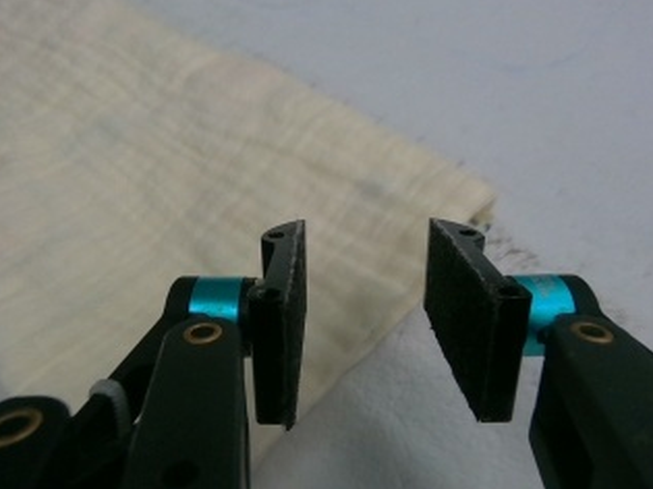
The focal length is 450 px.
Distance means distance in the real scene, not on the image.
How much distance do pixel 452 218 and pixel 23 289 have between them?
0.484ft

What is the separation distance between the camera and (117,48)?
0.767 ft

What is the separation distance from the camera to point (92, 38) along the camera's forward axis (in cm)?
24.2

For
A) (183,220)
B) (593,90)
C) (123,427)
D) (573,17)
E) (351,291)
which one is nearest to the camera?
(123,427)

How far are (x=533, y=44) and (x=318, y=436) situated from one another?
19.9 cm

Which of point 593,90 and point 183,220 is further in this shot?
point 593,90

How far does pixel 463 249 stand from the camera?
8.4cm

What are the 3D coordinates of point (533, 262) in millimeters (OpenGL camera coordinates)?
(66, -6, -145)

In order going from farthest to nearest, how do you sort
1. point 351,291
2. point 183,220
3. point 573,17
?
point 573,17 → point 183,220 → point 351,291

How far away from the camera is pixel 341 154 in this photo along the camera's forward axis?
0.18 m

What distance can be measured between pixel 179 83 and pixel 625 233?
194 millimetres

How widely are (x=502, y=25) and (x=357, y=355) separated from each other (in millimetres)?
185

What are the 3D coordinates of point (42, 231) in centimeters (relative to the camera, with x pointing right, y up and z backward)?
(-10.5, 0.5, -16.5)

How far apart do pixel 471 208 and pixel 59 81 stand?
20.5 cm

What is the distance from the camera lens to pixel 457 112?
0.19 metres

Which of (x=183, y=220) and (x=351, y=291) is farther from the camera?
(x=183, y=220)

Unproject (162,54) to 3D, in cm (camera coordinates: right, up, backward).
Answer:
(-8.4, 9.7, -22.8)

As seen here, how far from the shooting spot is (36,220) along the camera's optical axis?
6.61 inches

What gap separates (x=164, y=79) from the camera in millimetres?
215

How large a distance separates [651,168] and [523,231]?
0.06 m

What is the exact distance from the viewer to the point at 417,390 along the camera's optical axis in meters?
0.12

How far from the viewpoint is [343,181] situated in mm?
170

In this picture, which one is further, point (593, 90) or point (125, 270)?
point (593, 90)
